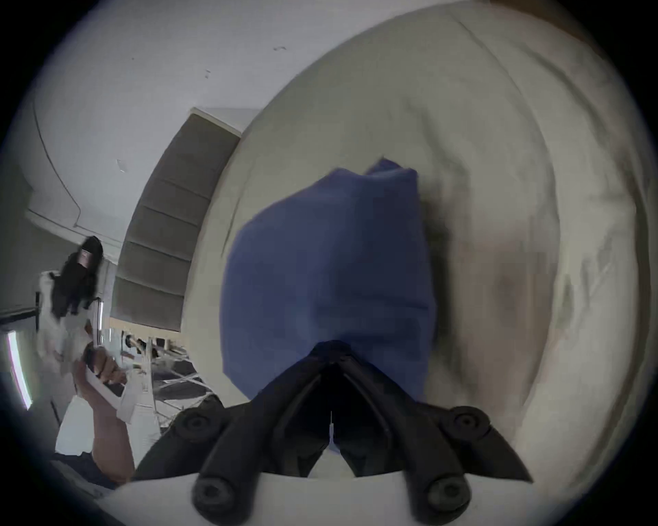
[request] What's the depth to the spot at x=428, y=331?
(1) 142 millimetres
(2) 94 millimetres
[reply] 2
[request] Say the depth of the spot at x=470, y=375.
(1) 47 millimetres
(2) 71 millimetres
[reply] 2
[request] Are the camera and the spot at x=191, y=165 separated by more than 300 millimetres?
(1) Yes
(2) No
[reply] 1
